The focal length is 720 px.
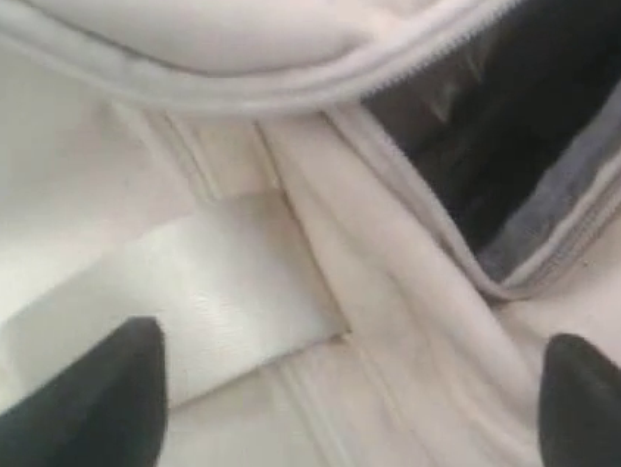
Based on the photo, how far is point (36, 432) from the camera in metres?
0.085

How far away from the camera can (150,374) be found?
4.41 inches

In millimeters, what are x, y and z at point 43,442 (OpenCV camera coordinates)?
(-29, 22, 83)

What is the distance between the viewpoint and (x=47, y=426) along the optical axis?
86 mm

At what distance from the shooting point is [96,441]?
0.093 metres

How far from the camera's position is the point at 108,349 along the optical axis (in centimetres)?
10.6

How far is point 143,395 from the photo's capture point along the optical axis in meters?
0.109

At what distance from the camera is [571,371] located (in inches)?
4.14

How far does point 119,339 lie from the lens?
0.109m

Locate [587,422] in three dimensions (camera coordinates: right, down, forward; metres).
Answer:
(0.038, 0.026, 0.099)

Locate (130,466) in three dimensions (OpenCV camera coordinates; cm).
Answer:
(-2.5, 3.2, 10.6)

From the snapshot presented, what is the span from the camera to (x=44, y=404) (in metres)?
0.091
